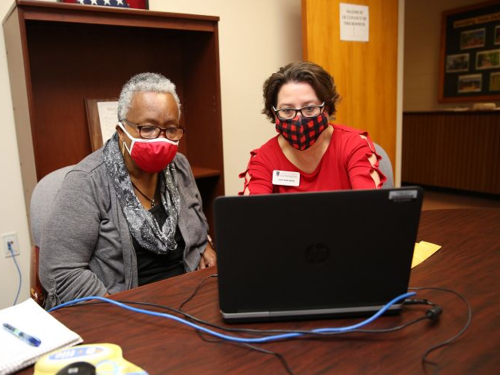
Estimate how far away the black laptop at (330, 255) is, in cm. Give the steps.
Edge pixels: (217, 259), (414, 247)
Actual size parallel to the image plane: about 34.7 cm
Apparent size = sqrt((414 - 217)^2 + (259 - 247)^2) = 197 px
Focal length: about 420 px
Depth = focal length * actual size / apparent size = 420 * 34.7 / 197 = 74.0 cm
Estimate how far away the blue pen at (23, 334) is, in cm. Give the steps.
Edge pixels: (2, 325), (40, 344)
Actual size parallel to the image plane: about 7.6 cm
Apparent size = sqrt((40 - 2)^2 + (344 - 325)^2) = 42 px
Depth = focal length * actual size / apparent size = 420 * 7.6 / 42 = 76.0 cm
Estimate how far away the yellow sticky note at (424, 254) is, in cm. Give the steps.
Edge pixels: (411, 267), (441, 245)
Actual size parallel to the image plane: about 9.9 cm
Apparent size = sqrt((441 - 411)^2 + (267 - 245)^2) = 37 px
Depth = focal length * actual size / apparent size = 420 * 9.9 / 37 = 112.4 cm
